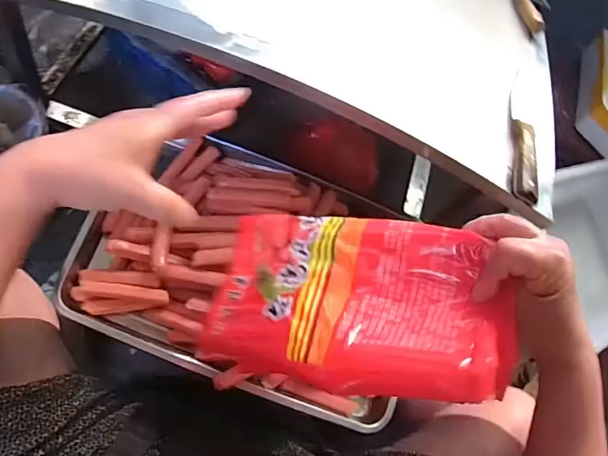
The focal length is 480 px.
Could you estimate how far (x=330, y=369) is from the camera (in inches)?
13.35

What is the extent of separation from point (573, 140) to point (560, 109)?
0.081 metres

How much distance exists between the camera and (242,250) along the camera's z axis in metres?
0.465

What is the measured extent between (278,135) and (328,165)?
108 mm

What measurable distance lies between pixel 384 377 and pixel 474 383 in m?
0.066

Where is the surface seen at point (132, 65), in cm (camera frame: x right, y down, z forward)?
(-33.9, -34.7, 92.3)

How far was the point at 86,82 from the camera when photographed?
3.349 feet

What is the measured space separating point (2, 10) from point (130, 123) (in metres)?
0.530

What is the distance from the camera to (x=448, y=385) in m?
0.293

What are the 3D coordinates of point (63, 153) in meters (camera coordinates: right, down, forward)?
(-0.143, -0.048, 0.264)

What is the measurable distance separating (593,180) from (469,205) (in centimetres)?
27.2

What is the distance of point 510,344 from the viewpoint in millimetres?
329

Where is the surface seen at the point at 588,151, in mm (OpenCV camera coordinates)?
(709, -194, 1020)

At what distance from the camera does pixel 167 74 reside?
0.884m

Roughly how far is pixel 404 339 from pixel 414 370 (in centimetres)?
2.5

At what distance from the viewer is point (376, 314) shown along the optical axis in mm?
358

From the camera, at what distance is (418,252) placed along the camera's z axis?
36.7 cm

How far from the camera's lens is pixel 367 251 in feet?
1.260
